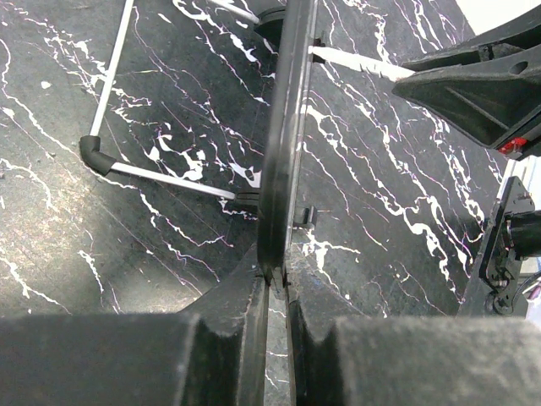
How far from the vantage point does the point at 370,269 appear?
0.342 m

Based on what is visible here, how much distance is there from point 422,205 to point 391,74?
196 mm

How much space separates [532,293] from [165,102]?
55.3 centimetres

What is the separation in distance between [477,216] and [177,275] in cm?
40.3

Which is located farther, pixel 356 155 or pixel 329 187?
pixel 356 155

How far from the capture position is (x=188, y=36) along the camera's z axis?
0.283 m

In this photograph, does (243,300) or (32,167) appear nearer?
(243,300)

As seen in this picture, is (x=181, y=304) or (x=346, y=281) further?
(x=346, y=281)

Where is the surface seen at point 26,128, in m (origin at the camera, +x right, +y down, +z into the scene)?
(-0.141, -0.043, 0.214)

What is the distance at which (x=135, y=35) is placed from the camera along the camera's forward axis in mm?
261

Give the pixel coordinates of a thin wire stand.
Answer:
[158, 178]

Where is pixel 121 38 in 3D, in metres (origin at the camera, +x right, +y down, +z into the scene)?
(-0.103, -0.113, 0.254)

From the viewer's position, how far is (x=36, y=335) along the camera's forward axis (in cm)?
3.3

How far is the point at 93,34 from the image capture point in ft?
0.803

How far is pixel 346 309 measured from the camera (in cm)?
8.0

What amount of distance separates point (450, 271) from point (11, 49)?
44.1 cm

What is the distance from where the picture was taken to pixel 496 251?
0.463 meters

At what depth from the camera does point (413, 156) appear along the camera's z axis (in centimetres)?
41.5
